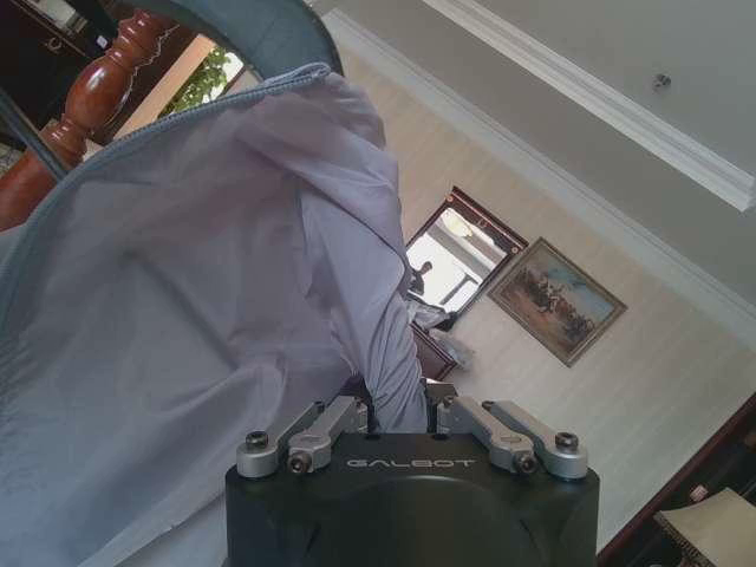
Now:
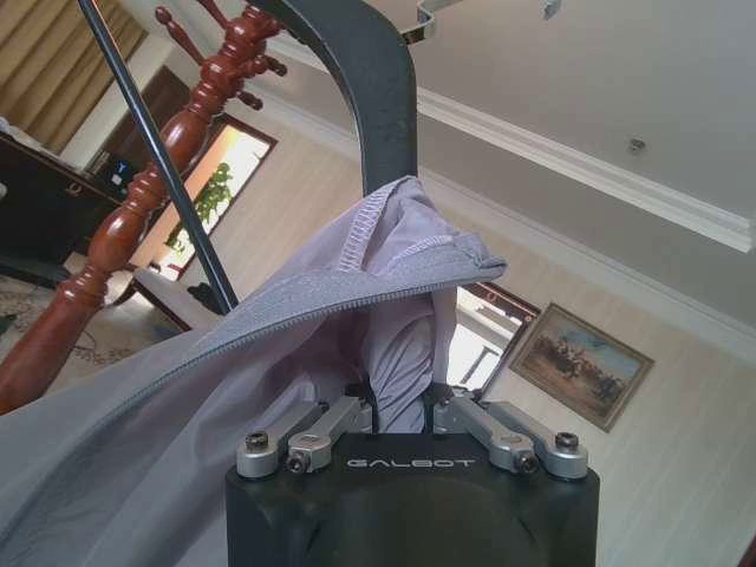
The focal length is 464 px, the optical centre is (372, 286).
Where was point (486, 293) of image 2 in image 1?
[477, 218]
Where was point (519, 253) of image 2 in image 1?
[517, 183]
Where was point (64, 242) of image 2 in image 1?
[44, 103]
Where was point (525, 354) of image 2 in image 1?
[504, 285]
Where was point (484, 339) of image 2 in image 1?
[466, 266]
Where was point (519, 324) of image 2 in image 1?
[503, 255]
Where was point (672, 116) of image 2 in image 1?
[707, 52]
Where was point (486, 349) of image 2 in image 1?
[467, 276]
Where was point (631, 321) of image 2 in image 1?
[614, 266]
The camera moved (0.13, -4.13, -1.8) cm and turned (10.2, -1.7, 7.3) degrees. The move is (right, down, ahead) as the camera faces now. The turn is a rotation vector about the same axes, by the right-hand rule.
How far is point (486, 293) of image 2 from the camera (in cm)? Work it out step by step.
In image 1: (477, 218)
Lens distortion: small
Without the rotation = (477, 218) rotated by (-10.2, 1.7, -7.3) degrees = (486, 287)
Shift in y = 287 - 293 = -6 px, too small to triangulate
Estimated depth: about 372.5 cm
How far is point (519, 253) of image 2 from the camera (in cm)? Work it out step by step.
In image 1: (517, 183)
Lens distortion: small
Without the rotation = (517, 183) rotated by (-10.2, 1.7, -7.3) degrees = (519, 248)
Shift in y = 248 - 253 = -5 px, too small to triangulate
Estimated depth: about 380.0 cm
